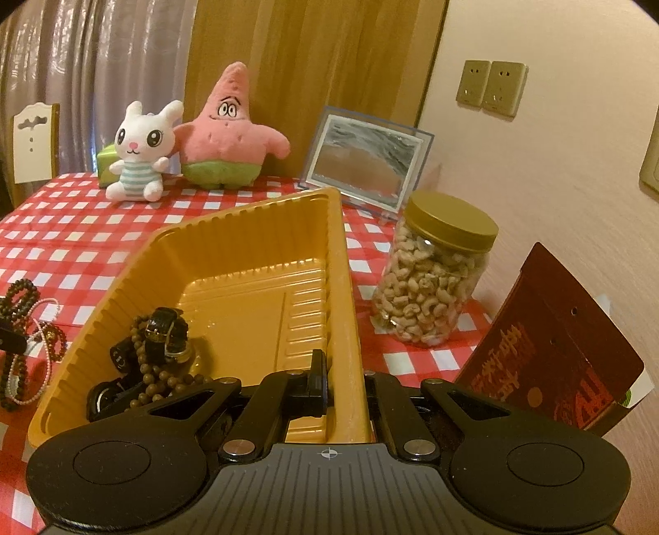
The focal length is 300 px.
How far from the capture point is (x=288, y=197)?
26.9 cm

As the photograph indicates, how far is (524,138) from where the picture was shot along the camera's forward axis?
11.68 inches

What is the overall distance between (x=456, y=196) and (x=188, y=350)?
0.45 metres

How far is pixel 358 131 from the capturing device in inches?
19.82

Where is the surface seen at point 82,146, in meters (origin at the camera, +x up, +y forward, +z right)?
(0.714, 1.075, -1.275)

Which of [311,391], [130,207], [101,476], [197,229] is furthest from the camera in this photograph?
[130,207]

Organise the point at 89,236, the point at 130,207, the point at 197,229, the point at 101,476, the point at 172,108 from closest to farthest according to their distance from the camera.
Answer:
the point at 101,476 → the point at 197,229 → the point at 89,236 → the point at 172,108 → the point at 130,207

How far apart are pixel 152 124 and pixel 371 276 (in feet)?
1.39

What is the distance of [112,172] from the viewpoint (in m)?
0.41

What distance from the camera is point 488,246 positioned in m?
0.24

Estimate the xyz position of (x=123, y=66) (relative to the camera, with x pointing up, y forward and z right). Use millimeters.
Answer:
(1042, 932, -982)

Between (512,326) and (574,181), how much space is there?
204 millimetres

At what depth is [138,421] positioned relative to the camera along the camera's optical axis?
57mm

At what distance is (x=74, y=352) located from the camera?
0.14 m

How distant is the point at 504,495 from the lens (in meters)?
0.04

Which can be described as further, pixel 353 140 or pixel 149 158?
pixel 353 140

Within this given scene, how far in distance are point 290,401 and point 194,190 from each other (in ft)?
1.75

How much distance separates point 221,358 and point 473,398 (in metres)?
0.17

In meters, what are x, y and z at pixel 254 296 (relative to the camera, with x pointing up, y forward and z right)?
(-0.009, 0.255, -0.064)

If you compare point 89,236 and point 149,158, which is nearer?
point 89,236

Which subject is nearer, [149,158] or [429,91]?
[149,158]

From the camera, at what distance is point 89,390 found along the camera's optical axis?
0.458 feet

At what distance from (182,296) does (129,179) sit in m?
0.31
